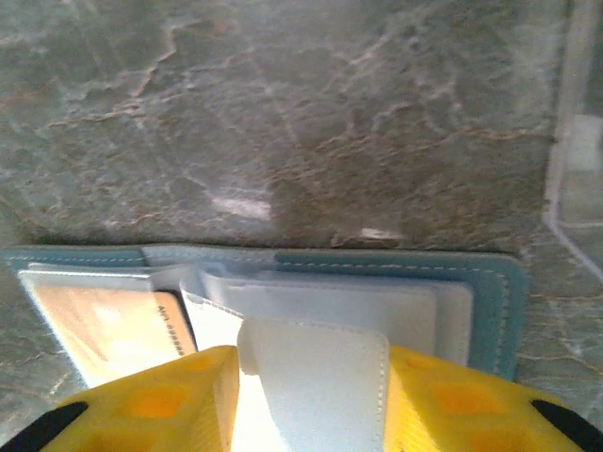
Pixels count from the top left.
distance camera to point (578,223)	7 cm.
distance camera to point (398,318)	9 cm.
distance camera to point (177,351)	11 cm.
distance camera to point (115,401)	6 cm.
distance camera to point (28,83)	9 cm.
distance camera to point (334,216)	9 cm.
